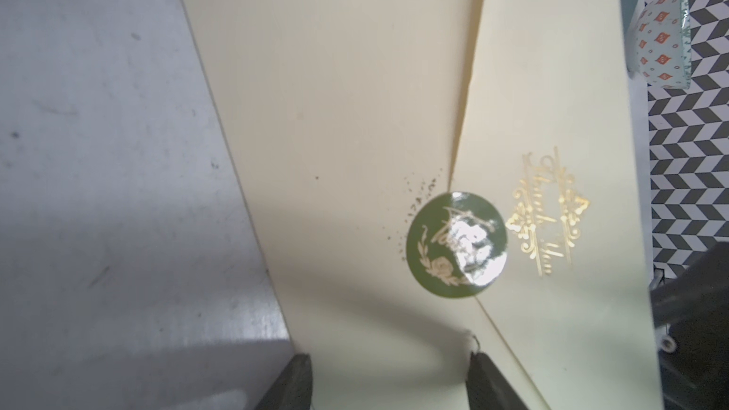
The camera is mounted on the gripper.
[request] Hey, how wide's the round green sticker, in cm?
[reply] About 3 centimeters.
